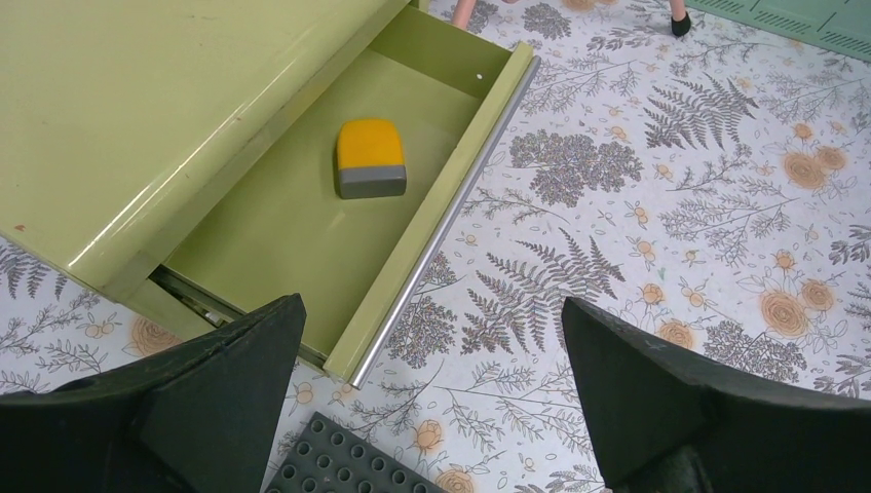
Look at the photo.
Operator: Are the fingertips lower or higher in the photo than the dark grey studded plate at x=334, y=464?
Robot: higher
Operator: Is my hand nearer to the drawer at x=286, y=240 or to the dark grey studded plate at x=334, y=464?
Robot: the drawer
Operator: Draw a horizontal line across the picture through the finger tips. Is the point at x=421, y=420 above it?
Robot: no
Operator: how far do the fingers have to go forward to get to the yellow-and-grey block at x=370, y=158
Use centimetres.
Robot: 14.8 centimeters
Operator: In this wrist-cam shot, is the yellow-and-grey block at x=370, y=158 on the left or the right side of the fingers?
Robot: left
